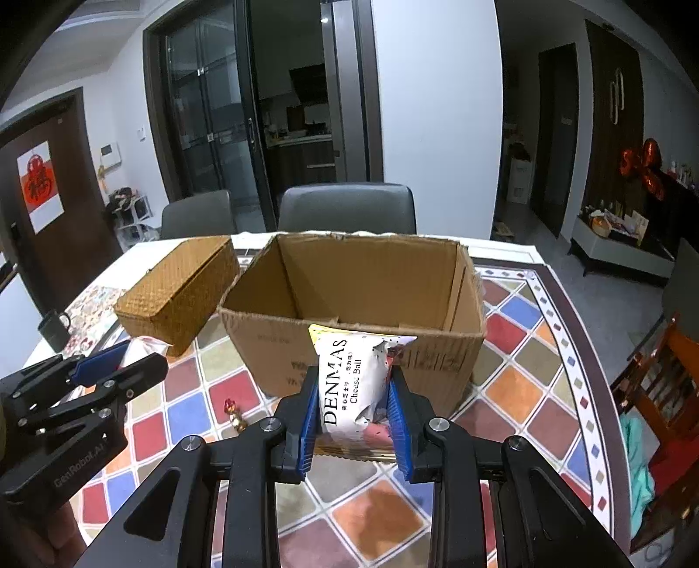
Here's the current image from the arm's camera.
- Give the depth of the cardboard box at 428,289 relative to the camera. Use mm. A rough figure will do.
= 331
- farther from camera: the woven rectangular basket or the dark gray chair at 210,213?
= dark gray chair
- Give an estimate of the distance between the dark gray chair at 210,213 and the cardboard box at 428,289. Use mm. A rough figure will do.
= 829
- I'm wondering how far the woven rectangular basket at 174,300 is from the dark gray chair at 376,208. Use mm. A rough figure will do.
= 509
